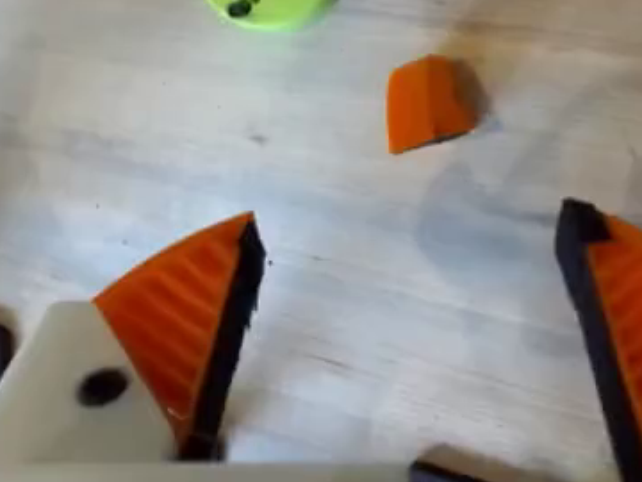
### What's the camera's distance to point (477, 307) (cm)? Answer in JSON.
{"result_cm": 35.0}

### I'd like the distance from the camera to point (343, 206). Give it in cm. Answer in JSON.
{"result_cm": 37.4}

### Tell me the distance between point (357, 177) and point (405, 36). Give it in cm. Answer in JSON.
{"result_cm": 8.1}

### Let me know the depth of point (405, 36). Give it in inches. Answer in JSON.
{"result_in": 13.7}

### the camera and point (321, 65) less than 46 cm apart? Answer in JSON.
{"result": true}

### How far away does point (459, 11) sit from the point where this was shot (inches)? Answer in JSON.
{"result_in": 13.2}

